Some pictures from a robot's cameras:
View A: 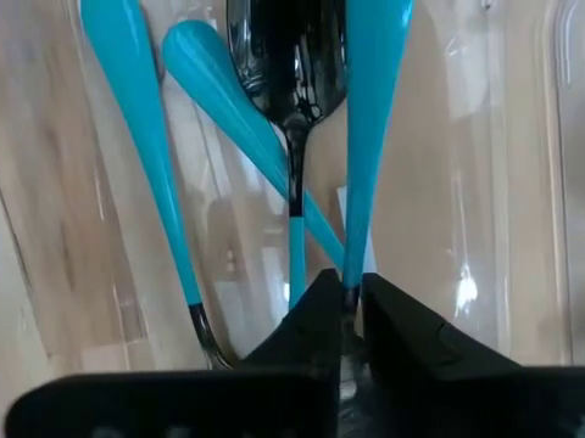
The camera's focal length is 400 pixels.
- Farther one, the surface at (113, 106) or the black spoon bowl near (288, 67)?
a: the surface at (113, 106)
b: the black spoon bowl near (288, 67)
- a
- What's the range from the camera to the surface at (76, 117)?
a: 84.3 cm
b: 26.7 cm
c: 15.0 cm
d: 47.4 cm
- c
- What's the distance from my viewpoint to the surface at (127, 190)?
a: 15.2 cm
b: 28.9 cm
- a
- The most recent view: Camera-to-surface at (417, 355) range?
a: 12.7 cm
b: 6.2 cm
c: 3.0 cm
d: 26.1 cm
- b
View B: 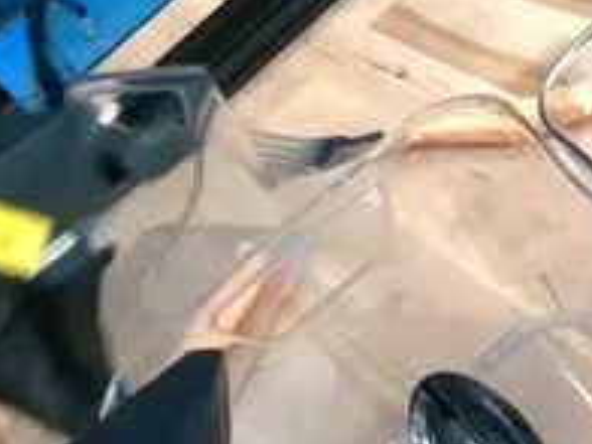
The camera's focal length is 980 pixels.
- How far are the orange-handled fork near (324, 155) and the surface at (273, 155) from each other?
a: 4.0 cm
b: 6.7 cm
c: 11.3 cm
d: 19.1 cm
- a
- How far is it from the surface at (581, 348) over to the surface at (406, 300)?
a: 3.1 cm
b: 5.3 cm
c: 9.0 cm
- c
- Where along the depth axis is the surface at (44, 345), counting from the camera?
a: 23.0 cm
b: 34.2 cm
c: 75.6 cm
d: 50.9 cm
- b
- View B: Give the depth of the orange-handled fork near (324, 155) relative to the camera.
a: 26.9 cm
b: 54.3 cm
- b
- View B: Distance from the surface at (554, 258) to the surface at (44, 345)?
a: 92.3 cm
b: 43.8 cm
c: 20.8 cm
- c
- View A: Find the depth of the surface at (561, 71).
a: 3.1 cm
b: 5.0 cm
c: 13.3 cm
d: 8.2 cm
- c
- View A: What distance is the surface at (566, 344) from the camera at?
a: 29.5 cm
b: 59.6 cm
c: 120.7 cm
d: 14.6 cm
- d
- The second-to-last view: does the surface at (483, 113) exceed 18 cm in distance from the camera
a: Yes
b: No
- b
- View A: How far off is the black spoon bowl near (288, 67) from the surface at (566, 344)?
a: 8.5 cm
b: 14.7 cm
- b
